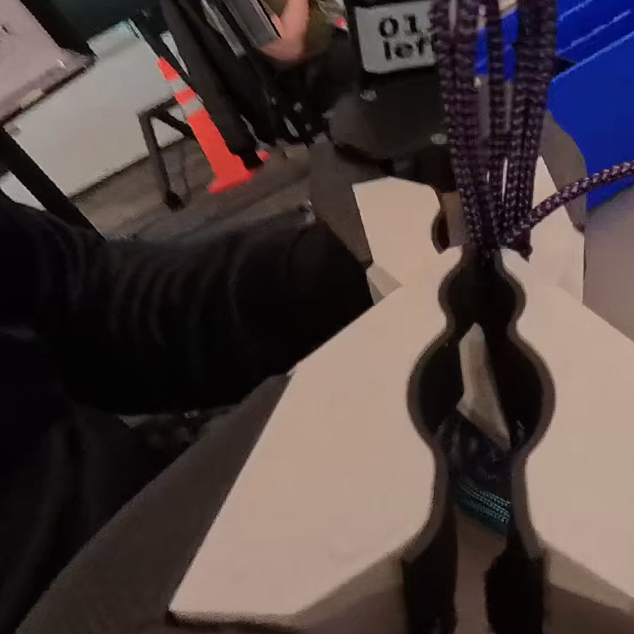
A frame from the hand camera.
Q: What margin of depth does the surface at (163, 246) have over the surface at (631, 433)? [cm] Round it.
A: Approx. 32 cm
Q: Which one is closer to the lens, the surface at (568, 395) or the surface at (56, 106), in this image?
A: The surface at (568, 395)
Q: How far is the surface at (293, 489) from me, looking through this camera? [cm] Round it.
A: Approx. 8 cm
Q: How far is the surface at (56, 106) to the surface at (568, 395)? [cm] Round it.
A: Approx. 526 cm
